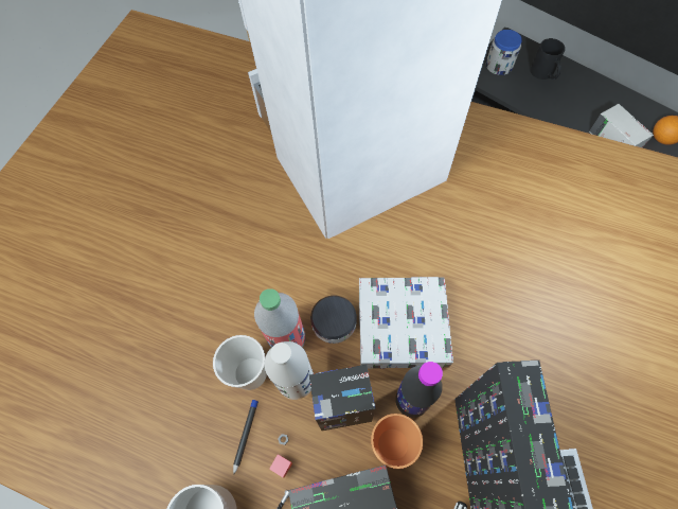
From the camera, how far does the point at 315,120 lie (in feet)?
2.258

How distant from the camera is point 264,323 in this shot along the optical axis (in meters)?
0.765

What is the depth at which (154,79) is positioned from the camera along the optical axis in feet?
3.981

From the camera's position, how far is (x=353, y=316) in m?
0.903

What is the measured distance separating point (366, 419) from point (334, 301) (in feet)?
0.718

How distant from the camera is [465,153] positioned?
109.4 centimetres

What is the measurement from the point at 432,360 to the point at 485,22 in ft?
1.765

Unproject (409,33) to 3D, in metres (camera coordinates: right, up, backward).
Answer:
(0.091, 0.285, -0.634)

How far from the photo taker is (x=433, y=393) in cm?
71.5

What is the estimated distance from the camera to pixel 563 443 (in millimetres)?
834

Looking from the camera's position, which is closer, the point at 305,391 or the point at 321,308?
the point at 305,391

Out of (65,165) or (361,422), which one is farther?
(65,165)

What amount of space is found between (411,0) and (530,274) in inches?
23.08

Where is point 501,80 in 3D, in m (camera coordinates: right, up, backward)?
(0.483, 0.518, -1.460)

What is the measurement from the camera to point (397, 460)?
815 millimetres

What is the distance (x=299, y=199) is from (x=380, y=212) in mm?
177

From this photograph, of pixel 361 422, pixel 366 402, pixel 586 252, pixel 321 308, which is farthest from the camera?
pixel 586 252

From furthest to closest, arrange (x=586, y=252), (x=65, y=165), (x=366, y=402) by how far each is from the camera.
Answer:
(x=65, y=165), (x=586, y=252), (x=366, y=402)

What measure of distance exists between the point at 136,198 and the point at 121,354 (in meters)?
0.342

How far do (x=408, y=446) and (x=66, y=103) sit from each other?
3.602 feet

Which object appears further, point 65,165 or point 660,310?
point 65,165

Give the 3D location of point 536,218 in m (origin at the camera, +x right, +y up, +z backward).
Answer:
(0.410, 0.074, -1.019)

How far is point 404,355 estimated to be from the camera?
33.94 inches
